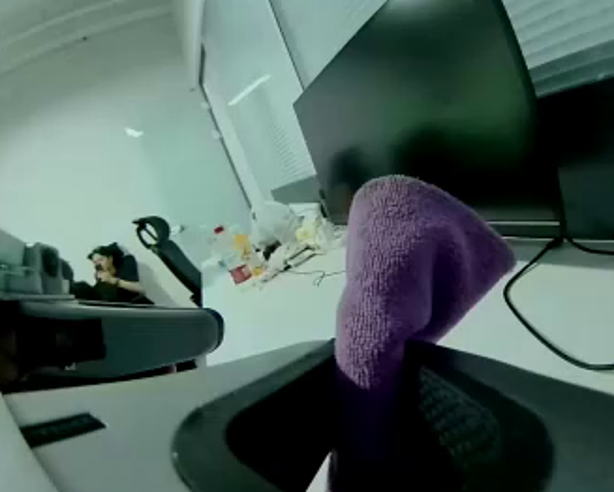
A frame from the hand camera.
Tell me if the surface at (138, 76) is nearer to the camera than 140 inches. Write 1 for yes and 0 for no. 1
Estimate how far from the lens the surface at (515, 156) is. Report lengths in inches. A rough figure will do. 10 inches
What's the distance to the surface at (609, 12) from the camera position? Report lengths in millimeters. 148 millimeters
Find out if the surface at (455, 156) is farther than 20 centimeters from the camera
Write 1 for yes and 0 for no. 1
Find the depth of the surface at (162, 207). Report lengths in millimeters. 2800 millimeters
